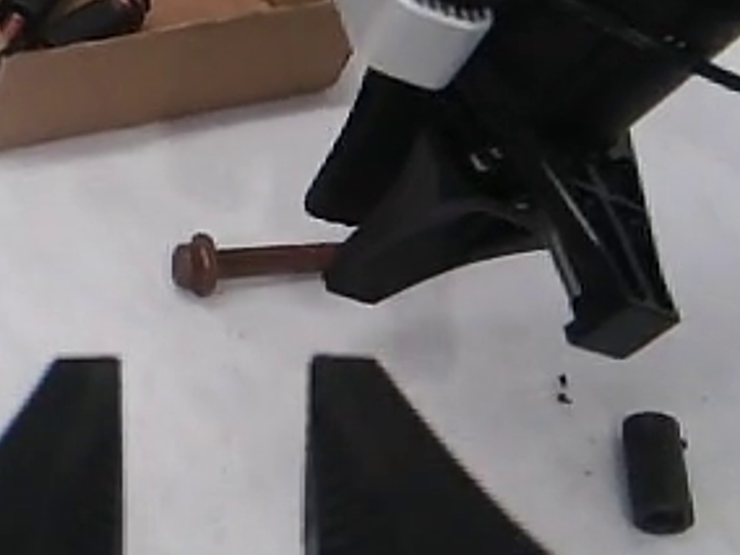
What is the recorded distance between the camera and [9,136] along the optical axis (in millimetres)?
408

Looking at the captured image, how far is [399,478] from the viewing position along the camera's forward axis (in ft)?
0.314

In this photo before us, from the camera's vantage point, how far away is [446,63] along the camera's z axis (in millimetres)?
267

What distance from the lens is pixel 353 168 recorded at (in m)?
0.334

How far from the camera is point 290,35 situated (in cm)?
44.3

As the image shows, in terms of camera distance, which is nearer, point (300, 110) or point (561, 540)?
point (561, 540)

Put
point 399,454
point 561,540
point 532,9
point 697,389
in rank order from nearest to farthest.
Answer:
point 399,454
point 532,9
point 561,540
point 697,389

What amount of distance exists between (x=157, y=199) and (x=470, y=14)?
0.189m

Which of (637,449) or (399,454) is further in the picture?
(637,449)

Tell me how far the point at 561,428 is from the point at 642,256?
0.484 ft

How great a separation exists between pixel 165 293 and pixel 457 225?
0.126m

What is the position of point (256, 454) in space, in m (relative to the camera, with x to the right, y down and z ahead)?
(-0.034, 0.052, 0.387)

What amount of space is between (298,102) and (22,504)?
0.398 meters

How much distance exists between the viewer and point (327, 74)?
0.478 m

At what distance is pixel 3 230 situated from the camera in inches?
15.59

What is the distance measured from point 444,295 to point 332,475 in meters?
0.348

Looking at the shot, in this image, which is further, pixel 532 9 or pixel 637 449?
pixel 637 449

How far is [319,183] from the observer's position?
1.146 ft

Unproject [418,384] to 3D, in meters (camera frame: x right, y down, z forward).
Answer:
(0.015, 0.033, 0.425)

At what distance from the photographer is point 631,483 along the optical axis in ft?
1.401

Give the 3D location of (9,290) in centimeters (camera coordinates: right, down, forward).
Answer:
(-10.9, 0.5, 38.5)

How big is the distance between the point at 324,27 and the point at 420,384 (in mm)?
128

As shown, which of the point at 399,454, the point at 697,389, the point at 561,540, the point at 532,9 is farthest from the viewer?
the point at 697,389
